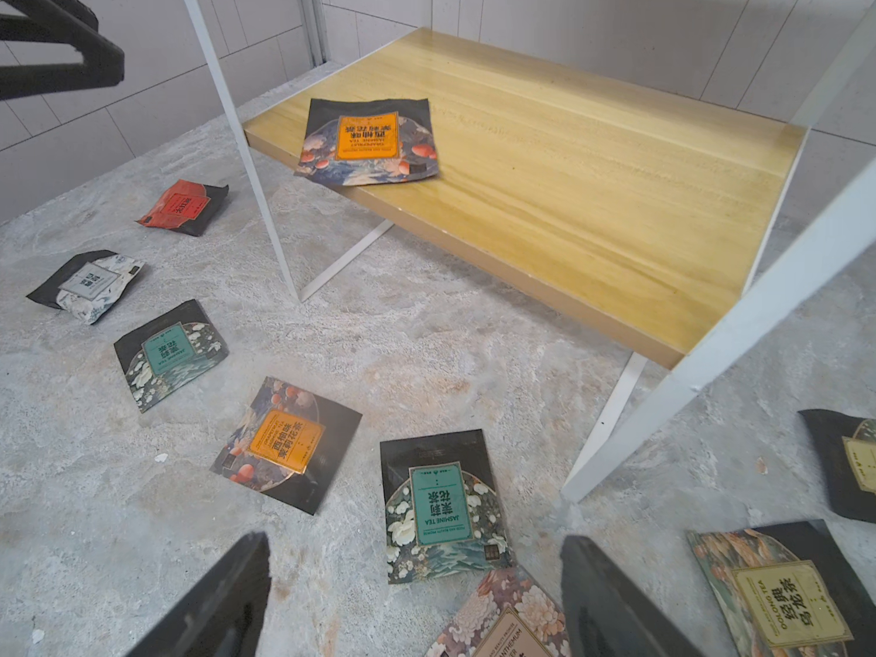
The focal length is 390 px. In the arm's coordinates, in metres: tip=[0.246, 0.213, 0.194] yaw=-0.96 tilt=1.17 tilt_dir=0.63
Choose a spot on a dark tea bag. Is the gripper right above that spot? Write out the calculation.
Dark tea bag: at (283, 453)
Spot straight below the gripper: (429, 633)
Offset right in the image: about -0.110 m
Offset up in the image: about 0.104 m
Image right, in the arm's axes = (cos(yaw), sin(yaw)) = (cos(-0.96), sin(-0.96)) = (0.574, -0.819)
Image up, in the arm's axes = (-sin(yaw), cos(yaw)) = (0.819, 0.574)
Move = offset right * image right + offset up * image up = -0.110 * (0.574, -0.819) + 0.104 * (0.819, 0.574) = (0.022, 0.150) m
Goal = tip + move = (0.246, 0.213) + (0.022, 0.150) = (0.268, 0.363) m
Distance to move = sqrt(0.022^2 + 0.150^2) = 0.152 m
Lined up (within 0.02 m)? 0.152 >= 0.02, so no
